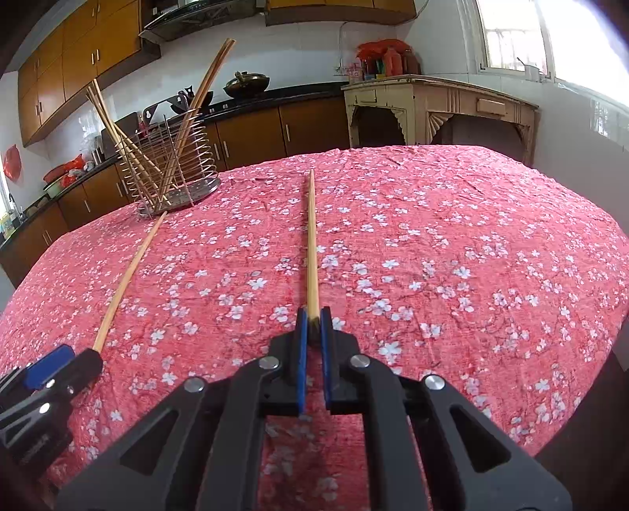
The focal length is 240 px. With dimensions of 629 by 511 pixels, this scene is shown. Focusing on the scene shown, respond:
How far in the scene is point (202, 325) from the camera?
0.13 metres

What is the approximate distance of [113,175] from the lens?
1111mm

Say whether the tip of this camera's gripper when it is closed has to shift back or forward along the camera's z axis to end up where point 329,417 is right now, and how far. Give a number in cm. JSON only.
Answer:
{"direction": "back", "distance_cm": 4.1}

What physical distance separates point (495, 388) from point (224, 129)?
4.880 ft

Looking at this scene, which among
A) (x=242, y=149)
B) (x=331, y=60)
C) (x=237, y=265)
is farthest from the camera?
(x=331, y=60)

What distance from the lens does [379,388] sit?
0.197ft

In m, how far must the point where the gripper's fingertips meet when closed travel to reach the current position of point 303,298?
0.02

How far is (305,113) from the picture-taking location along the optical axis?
48.49 inches

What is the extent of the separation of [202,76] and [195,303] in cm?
199.3

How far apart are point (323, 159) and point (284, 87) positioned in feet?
5.40

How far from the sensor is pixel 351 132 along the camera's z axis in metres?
1.27

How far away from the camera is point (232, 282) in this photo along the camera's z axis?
16.4 cm

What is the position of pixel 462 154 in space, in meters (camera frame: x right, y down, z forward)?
(0.305, -0.210, 0.395)

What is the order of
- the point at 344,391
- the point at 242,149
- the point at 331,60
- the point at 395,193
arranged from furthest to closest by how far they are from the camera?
1. the point at 331,60
2. the point at 242,149
3. the point at 395,193
4. the point at 344,391

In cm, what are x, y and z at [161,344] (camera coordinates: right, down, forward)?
(-9.6, 5.5, 12.3)

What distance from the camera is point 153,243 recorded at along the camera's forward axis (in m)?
0.23

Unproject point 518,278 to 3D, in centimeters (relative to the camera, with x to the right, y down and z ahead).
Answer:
(14.9, 1.6, 12.8)

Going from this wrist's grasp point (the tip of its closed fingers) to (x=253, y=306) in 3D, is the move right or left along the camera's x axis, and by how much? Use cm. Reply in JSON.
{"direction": "left", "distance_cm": 3.8}

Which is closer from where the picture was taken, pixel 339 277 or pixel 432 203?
pixel 339 277

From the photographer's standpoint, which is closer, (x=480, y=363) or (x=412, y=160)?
(x=480, y=363)

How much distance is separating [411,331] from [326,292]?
56mm

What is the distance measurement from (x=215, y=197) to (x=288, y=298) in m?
0.23

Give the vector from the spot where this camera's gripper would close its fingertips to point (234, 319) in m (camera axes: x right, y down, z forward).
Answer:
(-0.049, 0.001, 0.007)

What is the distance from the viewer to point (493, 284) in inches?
5.11

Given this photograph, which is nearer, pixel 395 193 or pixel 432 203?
pixel 432 203

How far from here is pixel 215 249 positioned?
0.20 metres
